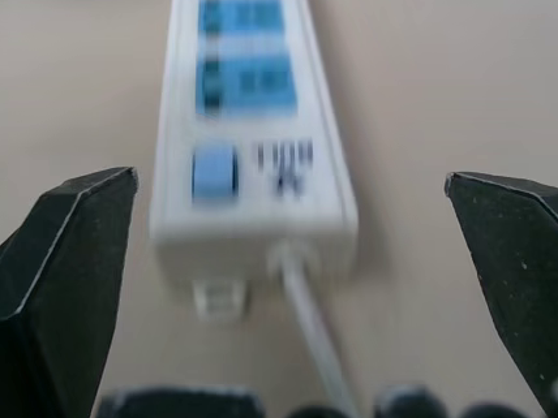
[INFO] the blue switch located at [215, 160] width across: 0.013 m
